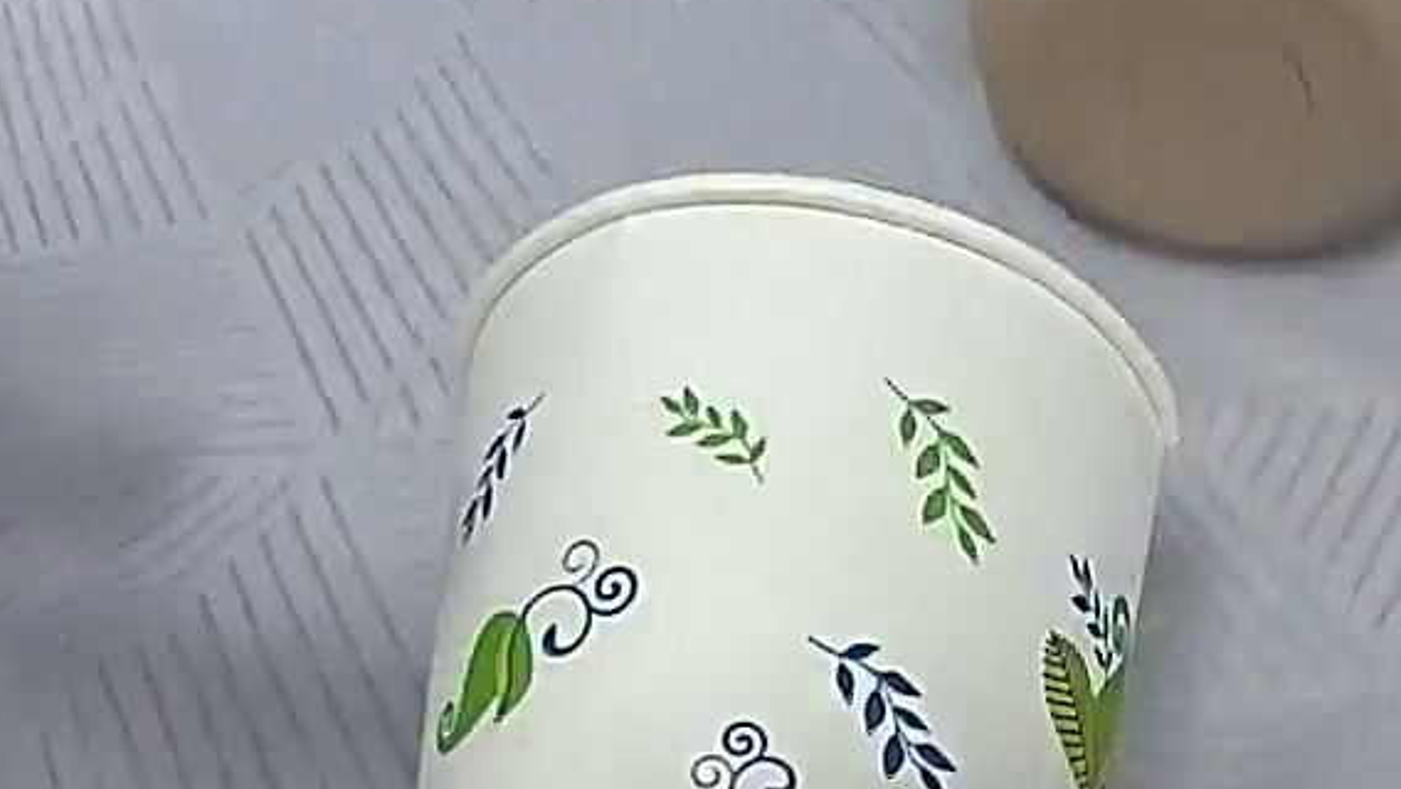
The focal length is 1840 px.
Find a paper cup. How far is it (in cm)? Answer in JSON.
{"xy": [773, 728], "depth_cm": 12.1}
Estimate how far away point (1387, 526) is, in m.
0.24
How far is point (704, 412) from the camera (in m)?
0.13
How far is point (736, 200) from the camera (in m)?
0.14
